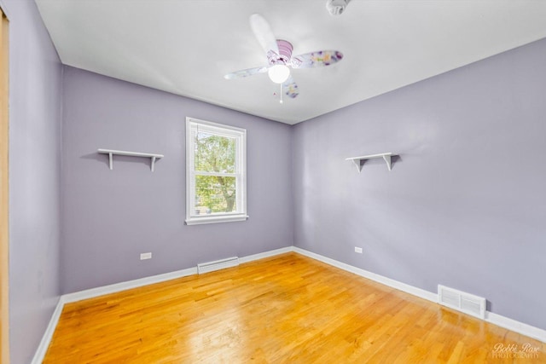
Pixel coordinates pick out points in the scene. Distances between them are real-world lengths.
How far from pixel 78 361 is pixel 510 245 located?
393cm

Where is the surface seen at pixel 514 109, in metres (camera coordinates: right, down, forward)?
(2.36, -0.71, 2.13)

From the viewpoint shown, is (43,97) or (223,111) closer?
(43,97)

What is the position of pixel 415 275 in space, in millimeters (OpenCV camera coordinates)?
(1808, 1194, 2773)

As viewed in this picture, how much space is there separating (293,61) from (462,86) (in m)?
2.00

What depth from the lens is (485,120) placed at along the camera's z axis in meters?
2.29

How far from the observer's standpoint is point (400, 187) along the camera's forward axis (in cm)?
295

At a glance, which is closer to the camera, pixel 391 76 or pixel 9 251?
pixel 9 251

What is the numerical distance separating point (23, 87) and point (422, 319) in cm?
387

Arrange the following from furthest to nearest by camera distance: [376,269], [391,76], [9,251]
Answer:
1. [376,269]
2. [391,76]
3. [9,251]

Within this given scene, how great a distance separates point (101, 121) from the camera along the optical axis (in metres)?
2.70

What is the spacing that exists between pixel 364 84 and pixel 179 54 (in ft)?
7.52

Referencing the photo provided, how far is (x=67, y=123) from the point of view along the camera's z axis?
2.51 m

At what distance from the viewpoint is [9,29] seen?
49.1 inches

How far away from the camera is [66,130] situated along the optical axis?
251 cm

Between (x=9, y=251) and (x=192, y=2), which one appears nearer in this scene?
(x=9, y=251)

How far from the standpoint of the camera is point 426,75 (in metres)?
2.65

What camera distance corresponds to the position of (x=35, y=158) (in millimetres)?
1668

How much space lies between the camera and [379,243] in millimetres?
3164

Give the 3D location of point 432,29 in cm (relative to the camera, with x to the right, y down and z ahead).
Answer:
(140, -134, 191)

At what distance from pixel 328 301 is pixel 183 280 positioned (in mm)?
2010

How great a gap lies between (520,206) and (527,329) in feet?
3.70

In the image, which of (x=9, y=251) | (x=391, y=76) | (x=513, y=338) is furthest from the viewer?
(x=391, y=76)
